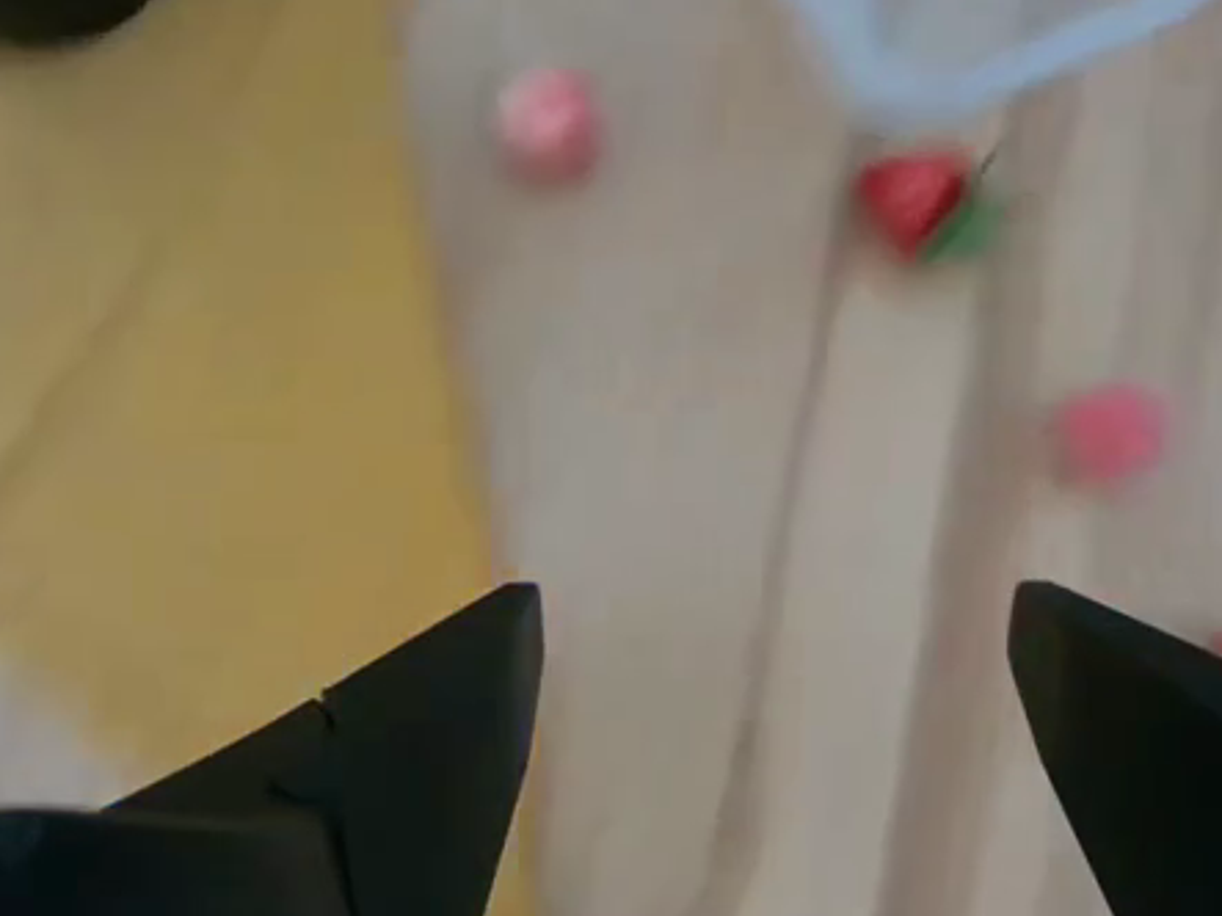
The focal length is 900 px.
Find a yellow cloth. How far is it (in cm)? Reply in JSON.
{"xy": [139, 415], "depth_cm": 24.1}
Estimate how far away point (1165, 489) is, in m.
0.267
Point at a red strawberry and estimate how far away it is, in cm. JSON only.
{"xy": [911, 188], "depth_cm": 26.9}
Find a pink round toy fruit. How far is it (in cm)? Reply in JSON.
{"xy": [550, 125], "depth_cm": 26.9}
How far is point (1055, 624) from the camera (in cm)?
9.4
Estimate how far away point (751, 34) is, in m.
0.280
